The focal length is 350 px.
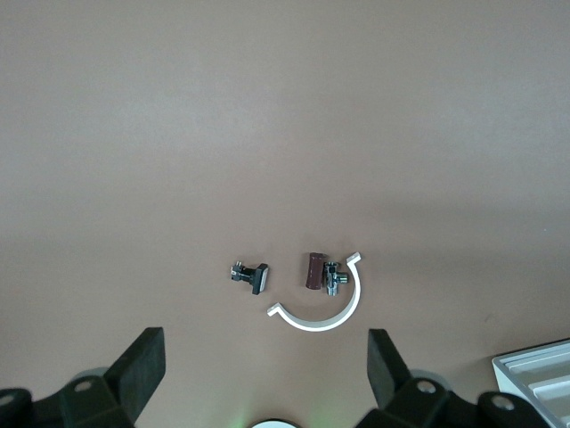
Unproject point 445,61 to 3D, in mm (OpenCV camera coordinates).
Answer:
(257, -255, 557)

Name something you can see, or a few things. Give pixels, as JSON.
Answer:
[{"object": "white C-shaped ring", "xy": [319, 327]}]

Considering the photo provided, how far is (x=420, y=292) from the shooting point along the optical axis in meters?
0.63

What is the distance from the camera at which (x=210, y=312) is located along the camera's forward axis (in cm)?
65.9

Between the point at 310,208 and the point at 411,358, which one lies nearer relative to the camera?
the point at 310,208

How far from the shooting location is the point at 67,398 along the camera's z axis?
0.325ft

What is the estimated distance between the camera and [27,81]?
0.60 metres

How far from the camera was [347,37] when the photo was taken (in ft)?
1.84

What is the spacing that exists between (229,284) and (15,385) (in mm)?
511

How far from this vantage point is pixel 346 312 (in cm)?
62.7

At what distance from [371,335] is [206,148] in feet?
1.71

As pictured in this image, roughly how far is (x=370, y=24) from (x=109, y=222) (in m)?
0.57

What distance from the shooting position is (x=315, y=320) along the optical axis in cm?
64.9

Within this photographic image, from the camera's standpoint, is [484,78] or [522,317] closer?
[484,78]

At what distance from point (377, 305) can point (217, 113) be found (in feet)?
1.47

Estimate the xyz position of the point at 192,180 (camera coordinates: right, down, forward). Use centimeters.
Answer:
(-17.0, -6.7, 61.7)

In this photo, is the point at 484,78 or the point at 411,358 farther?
the point at 411,358

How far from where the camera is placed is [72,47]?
23.15 inches
